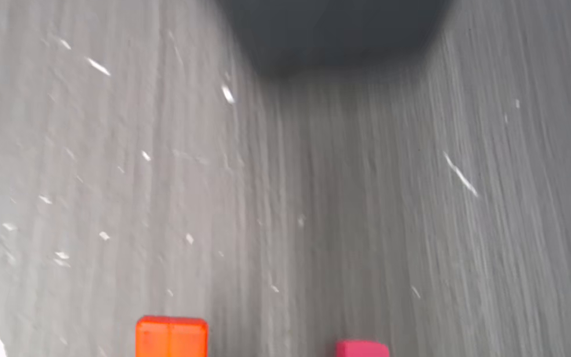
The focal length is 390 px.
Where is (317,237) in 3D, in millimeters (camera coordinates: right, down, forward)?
(12, 24, 174)

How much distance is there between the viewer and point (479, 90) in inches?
9.54

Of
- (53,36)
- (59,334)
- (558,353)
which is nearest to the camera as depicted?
(59,334)

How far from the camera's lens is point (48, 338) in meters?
0.116

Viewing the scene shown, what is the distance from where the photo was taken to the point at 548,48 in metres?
0.274

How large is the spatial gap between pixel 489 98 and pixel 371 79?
0.066 metres

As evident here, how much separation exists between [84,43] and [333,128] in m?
0.118

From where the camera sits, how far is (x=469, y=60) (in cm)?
24.7

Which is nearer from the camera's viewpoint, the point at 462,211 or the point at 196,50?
the point at 196,50

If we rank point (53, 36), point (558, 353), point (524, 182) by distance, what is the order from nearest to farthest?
point (53, 36)
point (558, 353)
point (524, 182)

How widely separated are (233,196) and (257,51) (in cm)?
6.9

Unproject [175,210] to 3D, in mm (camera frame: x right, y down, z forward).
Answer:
(-44, 12, 152)

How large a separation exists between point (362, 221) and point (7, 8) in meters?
0.177

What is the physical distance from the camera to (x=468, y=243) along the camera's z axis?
205 millimetres

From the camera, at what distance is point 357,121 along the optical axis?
0.670ft

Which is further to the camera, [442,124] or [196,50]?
[442,124]

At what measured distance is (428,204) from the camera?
204 millimetres

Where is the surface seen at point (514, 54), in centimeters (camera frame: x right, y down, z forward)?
(11.5, -5.9, 26.2)

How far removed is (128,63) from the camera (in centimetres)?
16.6

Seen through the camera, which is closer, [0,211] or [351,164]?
[0,211]

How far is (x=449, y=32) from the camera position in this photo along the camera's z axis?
249mm

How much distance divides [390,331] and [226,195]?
0.281ft

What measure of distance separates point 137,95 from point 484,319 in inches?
6.93
